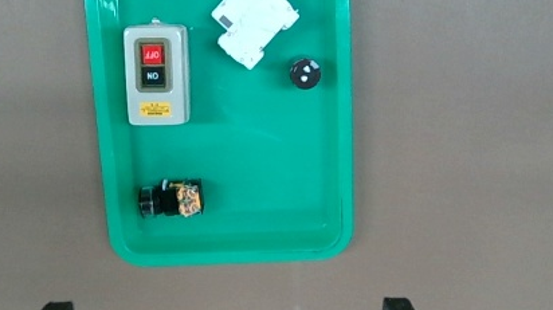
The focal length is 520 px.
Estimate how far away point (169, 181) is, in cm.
57.0
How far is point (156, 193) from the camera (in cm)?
55.5
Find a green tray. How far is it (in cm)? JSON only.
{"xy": [267, 144], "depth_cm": 56.9}
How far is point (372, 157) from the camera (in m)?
0.573
